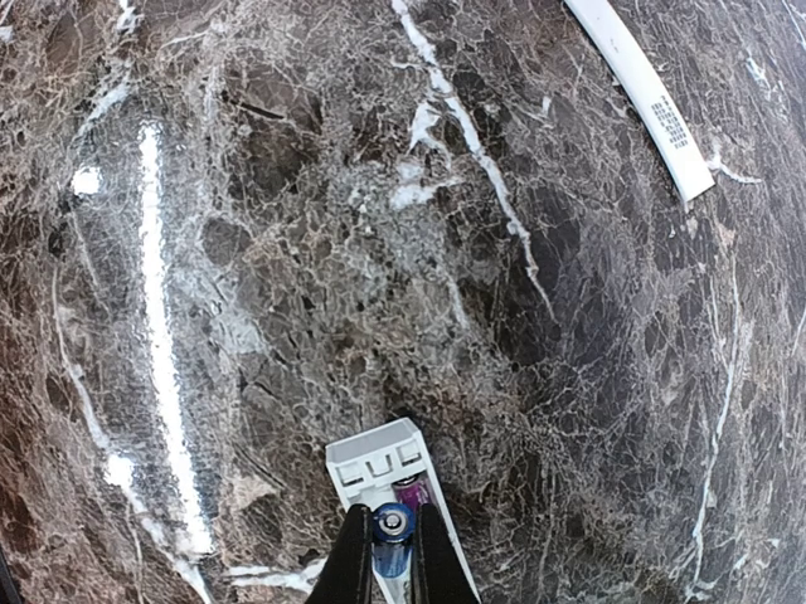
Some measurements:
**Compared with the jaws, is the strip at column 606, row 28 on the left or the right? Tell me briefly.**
I'd say right.

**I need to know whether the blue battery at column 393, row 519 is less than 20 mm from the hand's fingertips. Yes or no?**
yes

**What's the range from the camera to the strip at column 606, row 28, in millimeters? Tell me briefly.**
Depth: 163 mm.

